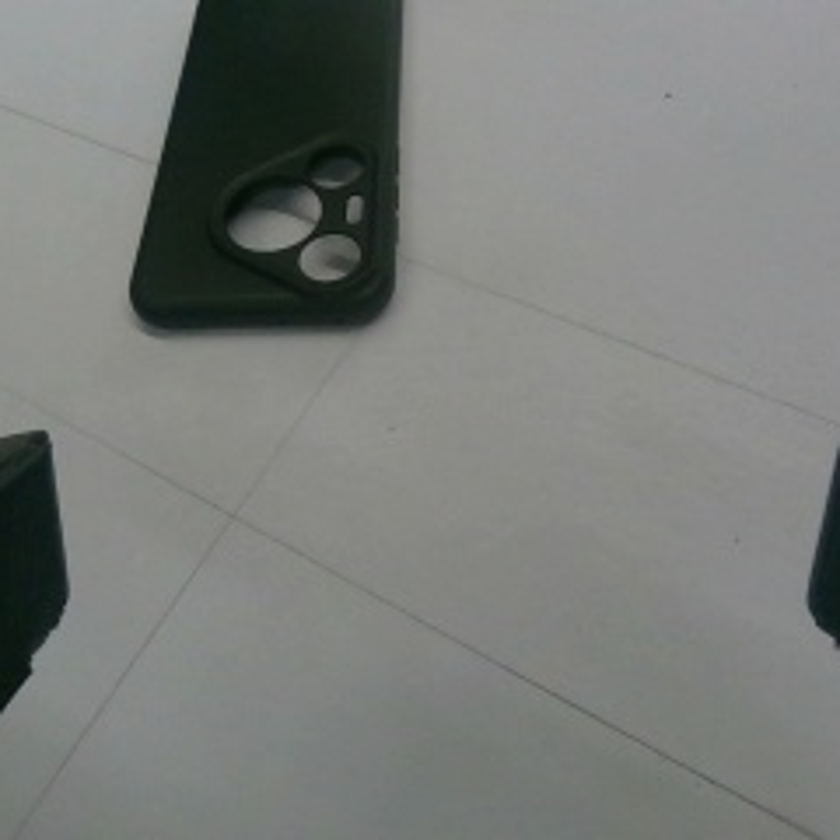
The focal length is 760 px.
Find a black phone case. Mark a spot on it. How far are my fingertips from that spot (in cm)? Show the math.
Where the fingertips would meet: at (423, 463), depth ≈ 11.2 cm
Black phone case: at (288, 85), depth ≈ 26.0 cm
Ahead = object depth − fingertip depth = 26.0 − 11.2 = 14.8 cm
Right of the fingertips ≈ -3.4 cm
Down from the fingertips ≈ -12.1 cm
Straight-line distance = √(ahead² + right² + down²) = √(14.8² + (-3.4)² + (-12.1)²) = 19.4 cm
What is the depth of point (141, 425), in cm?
21.3
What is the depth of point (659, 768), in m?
0.159
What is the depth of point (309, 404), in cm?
21.0
